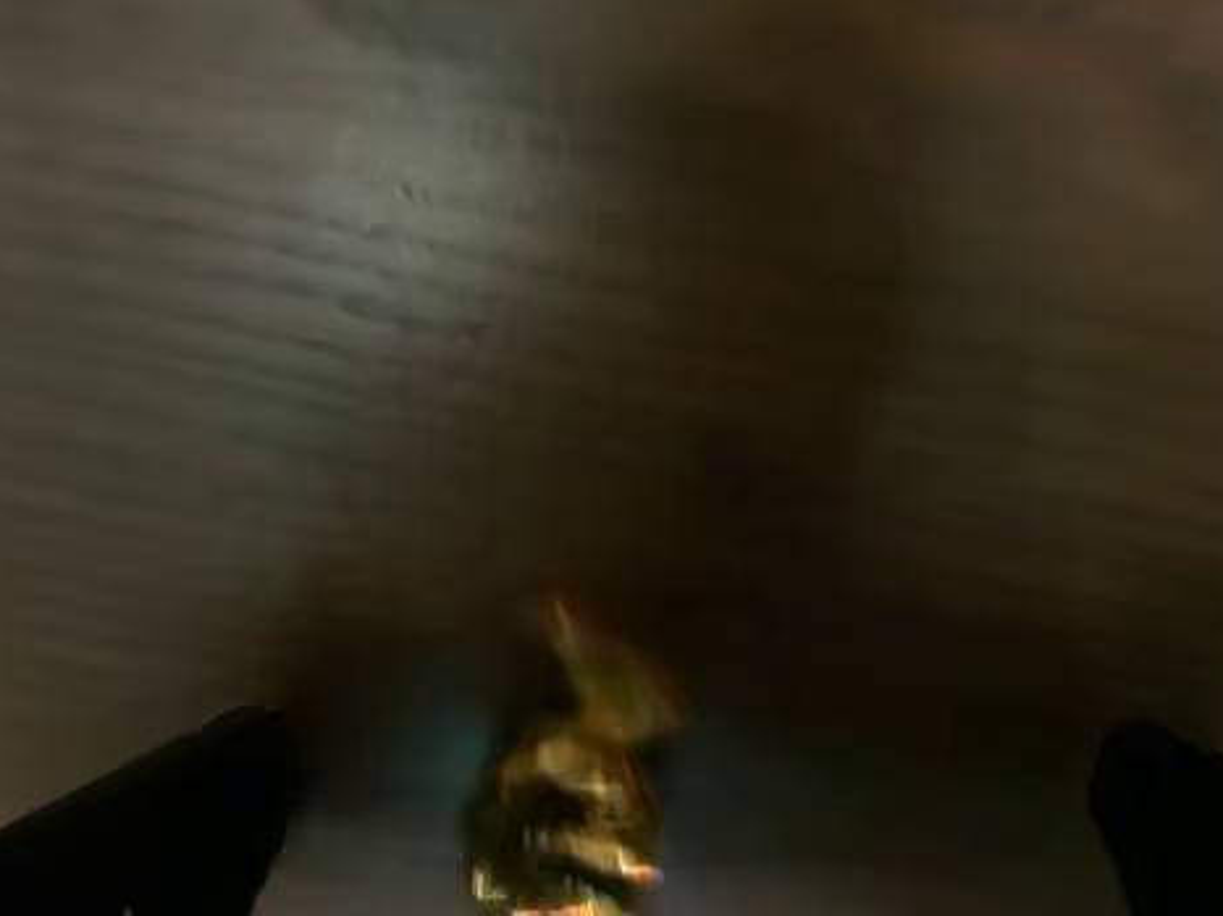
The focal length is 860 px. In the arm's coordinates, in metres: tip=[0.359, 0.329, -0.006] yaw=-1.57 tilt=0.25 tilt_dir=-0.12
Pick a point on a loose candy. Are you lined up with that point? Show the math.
Loose candy: pixel (565, 786)
Spot straight below the gripper: (702, 701)
Error right in the image ≈ -0.015 m
Error up in the image ≈ -0.005 m
Image right, in the arm's axes = (cos(yaw), sin(yaw)) = (cos(-1.57), sin(-1.57)) = (0.001, -1.000)
Image up, in the arm's axes = (-sin(yaw), cos(yaw)) = (1.000, 0.001)
Move = error right · image right + error up · image up = -0.015 · (0.001, -1.000) + (-0.005) · (1.000, 0.001) = (-0.005, 0.015) m
Goal = tip + move = (0.359, 0.329) + (-0.005, 0.015) = (0.354, 0.344) m
Length of the move = √((-0.005)² + 0.015²) = 0.016 m
Lined up (within 0.02 m)? 0.016 < 0.02, so yes
